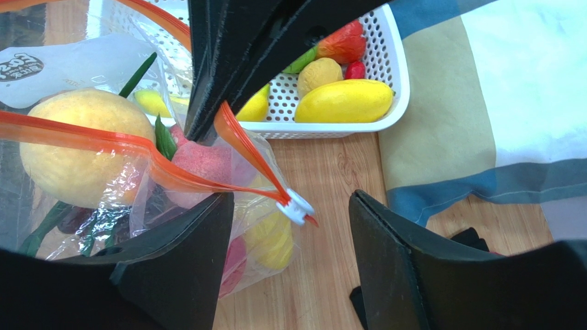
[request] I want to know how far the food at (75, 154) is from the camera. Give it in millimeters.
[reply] Roughly 156 mm.
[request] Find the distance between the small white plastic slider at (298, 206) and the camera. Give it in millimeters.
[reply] Roughly 126 mm.
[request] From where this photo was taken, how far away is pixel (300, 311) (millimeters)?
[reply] About 342 mm.
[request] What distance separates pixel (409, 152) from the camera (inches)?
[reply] 14.8 in, roughly.
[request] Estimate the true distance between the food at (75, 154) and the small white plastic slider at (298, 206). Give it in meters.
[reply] Best guess: 0.125 m.
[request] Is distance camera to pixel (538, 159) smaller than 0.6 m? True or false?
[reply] True.
